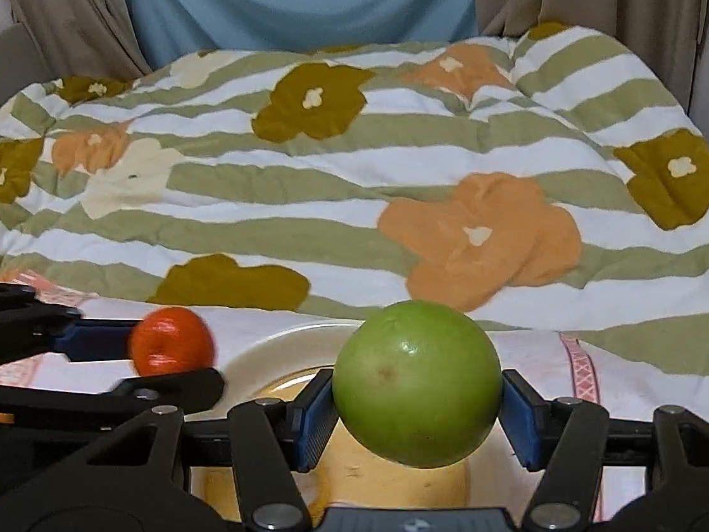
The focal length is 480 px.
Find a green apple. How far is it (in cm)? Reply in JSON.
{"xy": [416, 376], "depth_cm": 11.4}
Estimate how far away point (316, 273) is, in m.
0.624
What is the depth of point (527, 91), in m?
0.949
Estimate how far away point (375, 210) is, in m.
0.693
